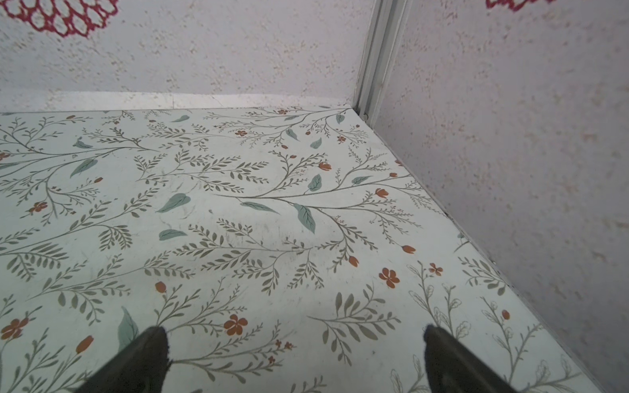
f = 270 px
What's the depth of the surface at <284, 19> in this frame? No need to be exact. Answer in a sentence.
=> The distance from the camera to the surface at <284, 19> is 41 centimeters.
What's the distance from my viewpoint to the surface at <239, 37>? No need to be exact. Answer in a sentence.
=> The surface at <239, 37> appears at a camera distance of 40 centimeters.
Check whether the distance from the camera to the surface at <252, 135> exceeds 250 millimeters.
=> yes
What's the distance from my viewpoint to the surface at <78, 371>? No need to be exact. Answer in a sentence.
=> The surface at <78, 371> is at a depth of 15 centimeters.
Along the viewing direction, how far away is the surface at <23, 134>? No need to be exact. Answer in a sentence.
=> Looking through the camera, the surface at <23, 134> is about 30 centimeters away.
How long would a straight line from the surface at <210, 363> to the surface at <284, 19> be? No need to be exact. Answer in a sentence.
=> Measured point to point, the surface at <210, 363> and the surface at <284, 19> are 43 centimeters apart.
